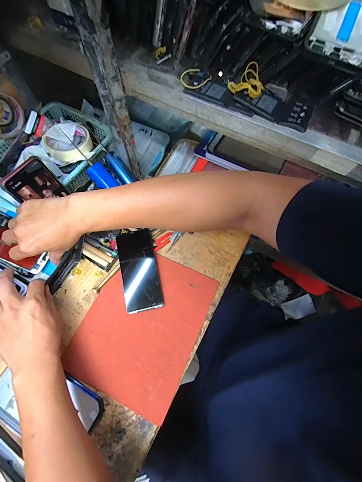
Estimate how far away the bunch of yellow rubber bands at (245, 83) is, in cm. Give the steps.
Edge pixels: (228, 89), (257, 63)
Actual size ≈ 5.3 cm
Size in the image = √((257 - 228)² + (89 - 63)²) = 39 px
Focal length ≈ 220 px
Distance = focal length · actual size / size in the image = 220 · 5.3 / 39 = 29.9 cm
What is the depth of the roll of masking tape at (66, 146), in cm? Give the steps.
Edge pixels: (42, 142), (92, 142)
Actual size ≈ 10.6 cm
Size in the image = 92 - 42 = 50 px
Distance = focal length · actual size / size in the image = 220 · 10.6 / 50 = 46.6 cm
